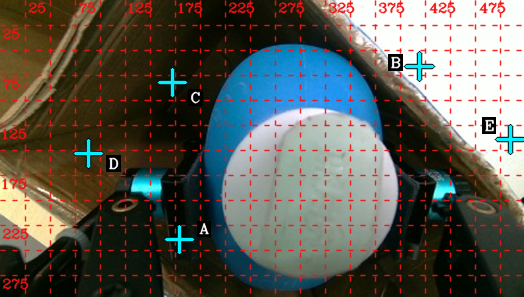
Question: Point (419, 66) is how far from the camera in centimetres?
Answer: 22.9cm.

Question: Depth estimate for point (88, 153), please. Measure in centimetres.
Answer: 10.8cm.

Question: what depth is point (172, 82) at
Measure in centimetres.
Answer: 18.9cm.

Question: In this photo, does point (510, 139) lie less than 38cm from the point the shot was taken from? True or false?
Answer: True.

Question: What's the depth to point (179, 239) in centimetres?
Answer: 7.6cm.

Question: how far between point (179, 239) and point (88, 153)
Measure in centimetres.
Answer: 6.2cm.

